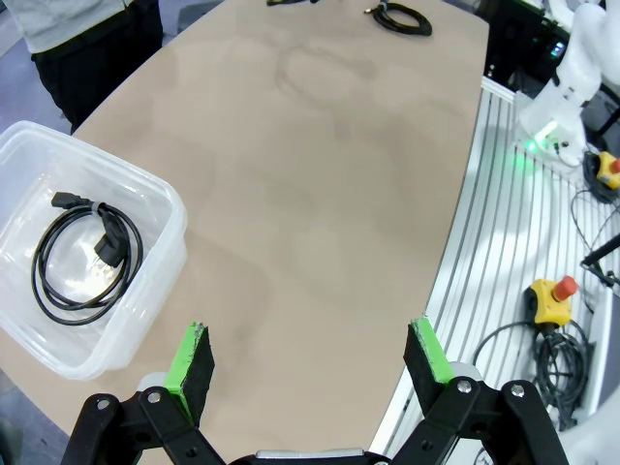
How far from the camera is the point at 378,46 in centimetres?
62.0

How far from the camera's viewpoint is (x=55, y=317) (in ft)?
1.060

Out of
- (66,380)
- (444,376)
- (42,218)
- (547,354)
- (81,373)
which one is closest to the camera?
(444,376)

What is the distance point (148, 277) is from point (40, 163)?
309mm

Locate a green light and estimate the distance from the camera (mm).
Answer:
[531, 145], 736 mm

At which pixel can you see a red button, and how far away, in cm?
(568, 286), 48.3 cm

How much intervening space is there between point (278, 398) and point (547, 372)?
0.490 metres

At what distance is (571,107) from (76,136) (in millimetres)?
1025

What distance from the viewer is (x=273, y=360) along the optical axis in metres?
0.368

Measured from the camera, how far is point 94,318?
1.089ft

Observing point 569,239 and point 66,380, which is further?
point 569,239

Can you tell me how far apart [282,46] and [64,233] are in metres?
0.494

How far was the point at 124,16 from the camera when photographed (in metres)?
0.649

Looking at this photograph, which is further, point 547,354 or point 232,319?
point 547,354

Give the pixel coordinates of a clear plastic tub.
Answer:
(166,249)

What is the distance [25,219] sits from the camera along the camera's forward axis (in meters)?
0.393

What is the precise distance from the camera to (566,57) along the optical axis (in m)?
0.570

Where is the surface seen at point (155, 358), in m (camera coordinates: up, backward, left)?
(-0.135, -0.354, 0.172)

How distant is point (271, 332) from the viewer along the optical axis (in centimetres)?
38.0

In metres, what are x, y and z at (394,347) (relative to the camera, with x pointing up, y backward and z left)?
(-0.125, -0.385, -0.100)
